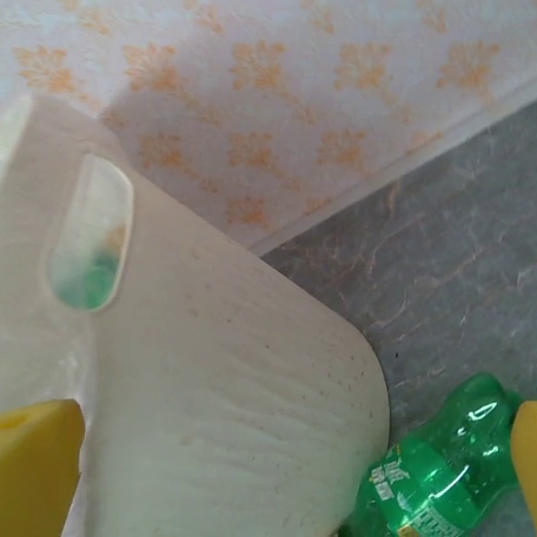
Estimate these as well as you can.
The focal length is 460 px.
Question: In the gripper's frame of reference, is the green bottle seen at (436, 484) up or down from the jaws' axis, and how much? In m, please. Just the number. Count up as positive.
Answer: -0.154

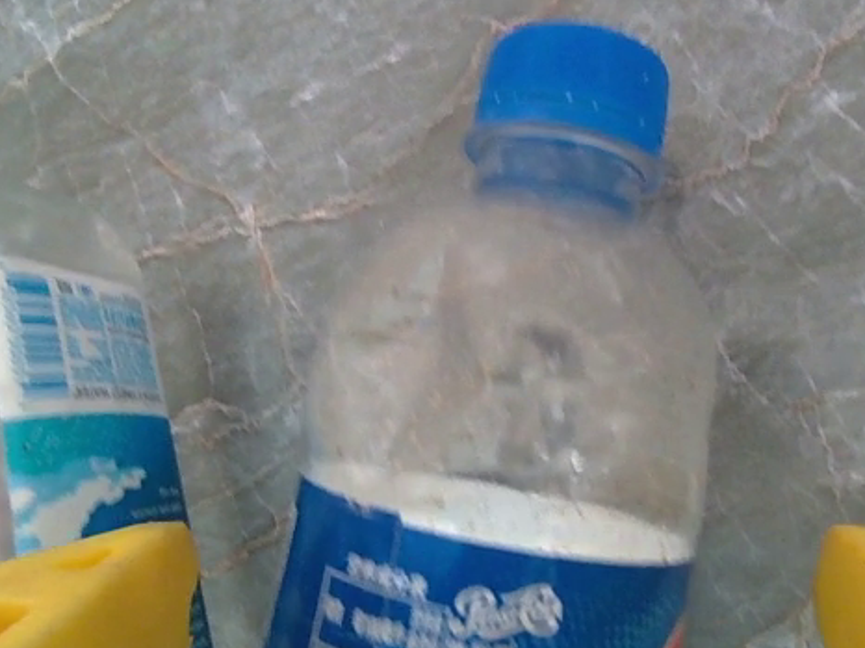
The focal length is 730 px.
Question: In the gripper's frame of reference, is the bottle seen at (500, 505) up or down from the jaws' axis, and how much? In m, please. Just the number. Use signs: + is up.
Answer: 0.016

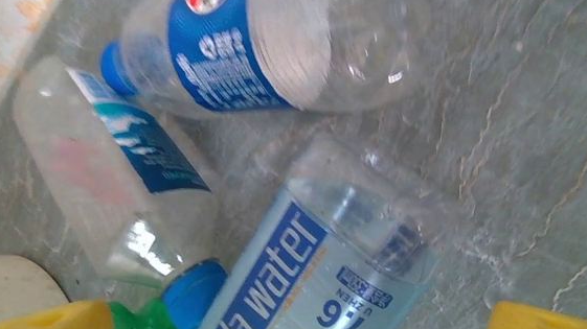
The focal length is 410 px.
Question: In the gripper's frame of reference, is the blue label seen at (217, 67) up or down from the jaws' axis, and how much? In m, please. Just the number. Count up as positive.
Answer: 0.040

